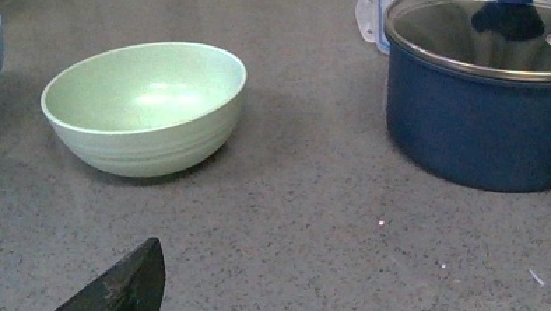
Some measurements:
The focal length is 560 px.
### Does the green bowl fit in 6 cm of space side to side? Write 1 for yes and 0 for no.
0

### What's the camera's distance to the green bowl?
That's 44.0 cm.

